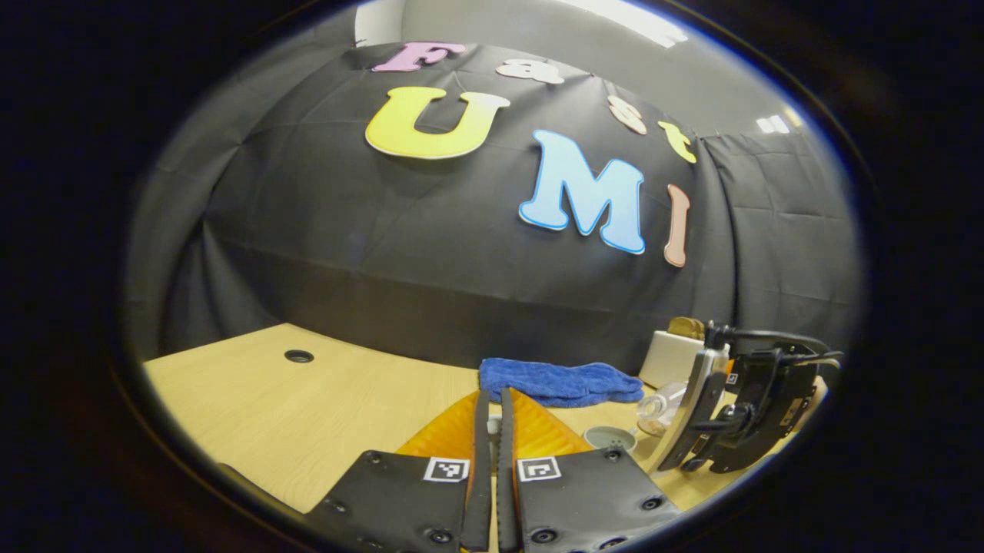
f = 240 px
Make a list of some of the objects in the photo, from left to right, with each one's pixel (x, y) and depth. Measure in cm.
yellow letter U: [391, 130], 45.0 cm
blue towel: [550, 385], 40.9 cm
blue letter M: [563, 166], 55.1 cm
white box: [669, 358], 46.9 cm

